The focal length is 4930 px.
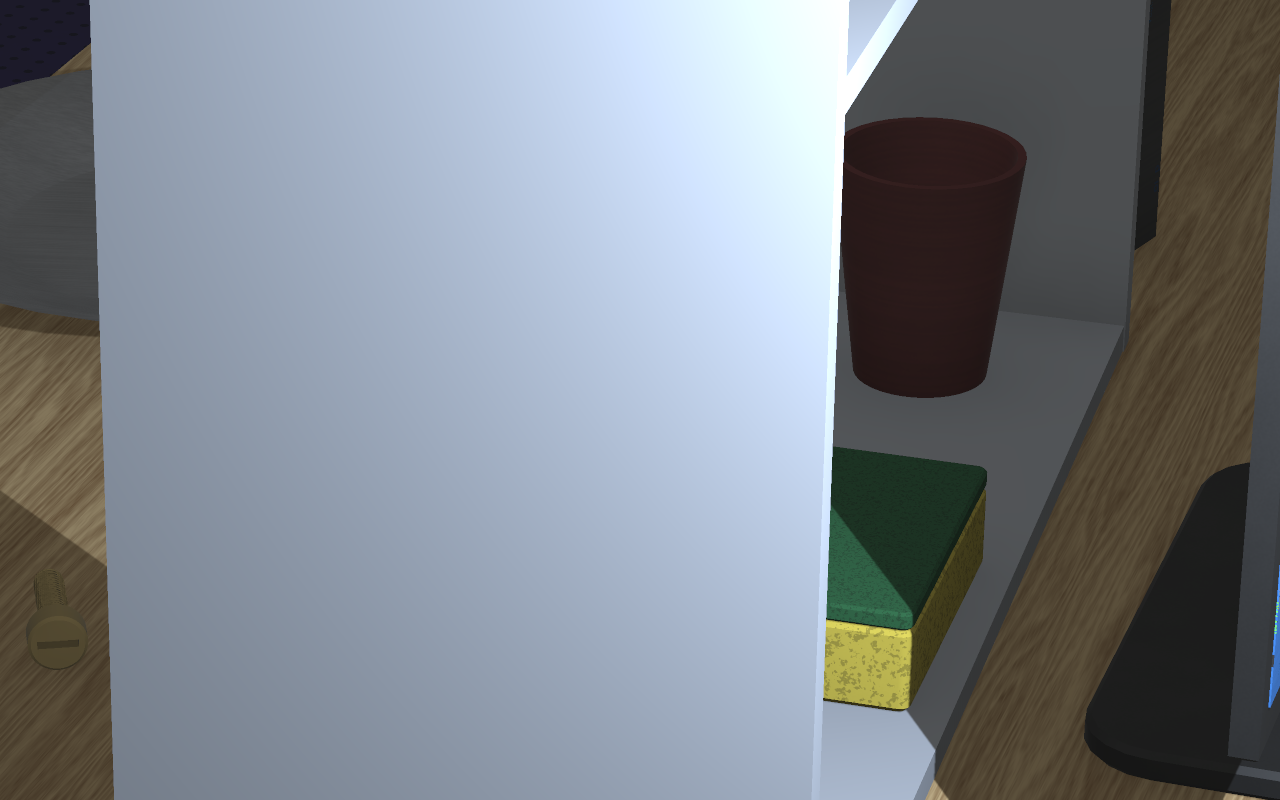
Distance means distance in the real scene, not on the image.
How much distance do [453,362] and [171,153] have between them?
3.56 inches

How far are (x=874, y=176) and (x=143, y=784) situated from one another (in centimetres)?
47.9

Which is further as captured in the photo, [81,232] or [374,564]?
[81,232]

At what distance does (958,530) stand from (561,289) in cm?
32.4

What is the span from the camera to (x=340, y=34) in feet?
4.083

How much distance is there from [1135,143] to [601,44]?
556 mm

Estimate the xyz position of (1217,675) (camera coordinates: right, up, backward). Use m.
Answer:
(0.180, -0.086, -1.535)

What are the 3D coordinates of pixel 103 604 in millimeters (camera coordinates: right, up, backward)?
(-173, -66, -1588)

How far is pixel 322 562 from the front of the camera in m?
1.308

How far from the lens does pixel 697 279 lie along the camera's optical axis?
1246 mm

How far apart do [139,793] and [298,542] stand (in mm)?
96

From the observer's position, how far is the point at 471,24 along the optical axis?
1234mm

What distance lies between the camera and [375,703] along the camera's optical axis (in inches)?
52.03

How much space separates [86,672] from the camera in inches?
60.84

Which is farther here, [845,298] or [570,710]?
[845,298]

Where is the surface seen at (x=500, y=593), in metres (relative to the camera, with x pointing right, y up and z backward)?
(-0.037, -0.051, -1.298)

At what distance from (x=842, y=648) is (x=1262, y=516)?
29.0 cm

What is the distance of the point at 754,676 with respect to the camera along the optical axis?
4.225ft

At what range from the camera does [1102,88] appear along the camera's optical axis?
1.746 m

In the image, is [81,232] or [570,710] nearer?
[570,710]

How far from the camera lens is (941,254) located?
1.691 metres
